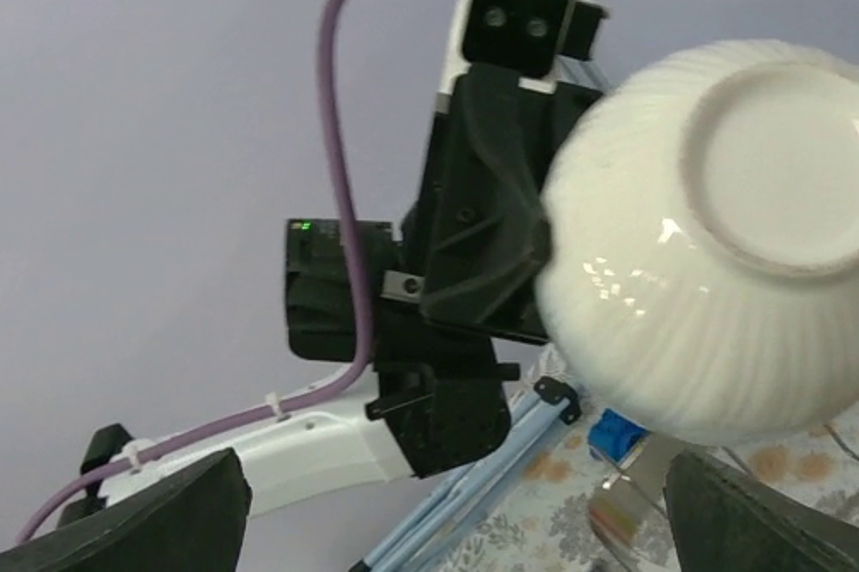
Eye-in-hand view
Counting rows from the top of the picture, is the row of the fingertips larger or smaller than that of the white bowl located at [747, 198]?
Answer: larger
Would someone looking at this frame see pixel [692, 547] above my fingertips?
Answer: no
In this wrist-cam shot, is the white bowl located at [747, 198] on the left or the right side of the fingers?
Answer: right
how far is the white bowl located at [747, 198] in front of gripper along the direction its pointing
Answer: 6.6 cm
